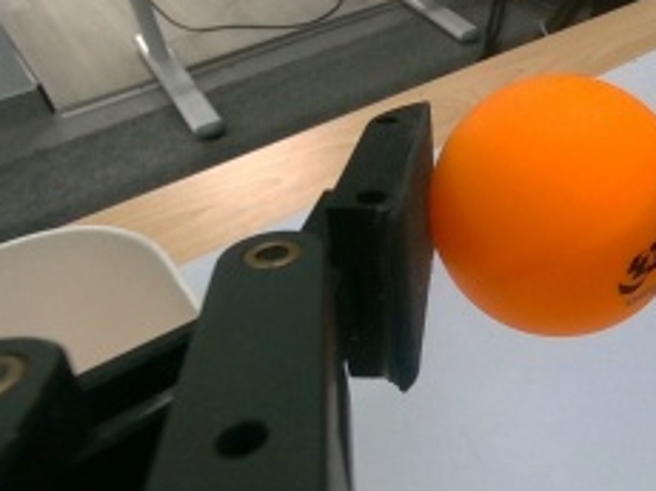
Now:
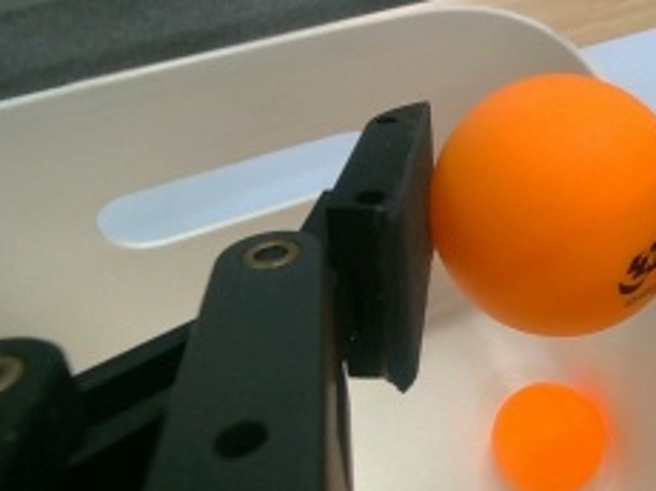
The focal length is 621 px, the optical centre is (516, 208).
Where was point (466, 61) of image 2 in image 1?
[87, 271]
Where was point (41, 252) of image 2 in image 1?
out of view
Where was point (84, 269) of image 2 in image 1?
out of view
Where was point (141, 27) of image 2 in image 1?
out of view
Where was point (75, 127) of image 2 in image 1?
out of view
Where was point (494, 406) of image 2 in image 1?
out of view
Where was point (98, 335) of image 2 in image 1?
out of view
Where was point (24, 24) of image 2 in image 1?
out of view
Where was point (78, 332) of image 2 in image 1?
out of view
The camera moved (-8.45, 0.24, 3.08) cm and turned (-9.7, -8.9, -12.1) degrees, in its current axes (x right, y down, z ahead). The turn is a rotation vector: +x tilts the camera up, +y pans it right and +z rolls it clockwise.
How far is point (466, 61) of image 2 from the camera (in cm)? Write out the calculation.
Same point in image 1: (87, 271)
Lens distortion: small
Without the rotation = (87, 271) rotated by (9.7, 8.9, 12.1) degrees = (221, 91)
Shift in x = 221 − 466 = -245 px
Pixels from centre = 221 − 516 = -295 px
Depth = (focal length × move right − pixels from centre × move ahead) / shift = (621 × (-8.45) − (-295) × 3.08) / (-245) = (-5247.45 − (-908.6)) / (-245) = -4338.85 / (-245) = 17.7 cm
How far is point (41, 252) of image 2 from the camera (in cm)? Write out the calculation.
Same point in image 1: out of view, so can't triangulate
Depth by eye ≈ 16.5 cm
